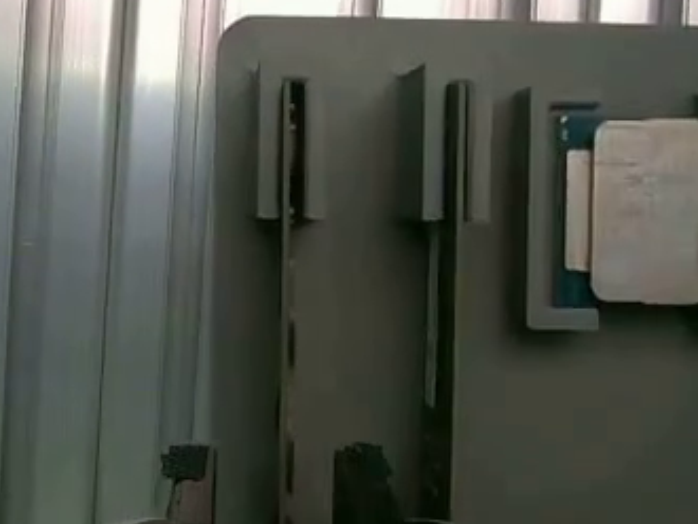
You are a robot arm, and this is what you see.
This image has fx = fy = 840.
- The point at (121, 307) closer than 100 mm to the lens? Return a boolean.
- False
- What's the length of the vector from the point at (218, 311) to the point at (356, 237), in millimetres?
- 38 mm.
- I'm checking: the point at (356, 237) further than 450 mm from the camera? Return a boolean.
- False
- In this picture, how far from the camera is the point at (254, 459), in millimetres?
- 205 mm.
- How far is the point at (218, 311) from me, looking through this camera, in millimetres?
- 203 mm.
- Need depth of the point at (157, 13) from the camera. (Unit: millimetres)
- 202 mm.
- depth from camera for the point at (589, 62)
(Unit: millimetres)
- 213 mm.
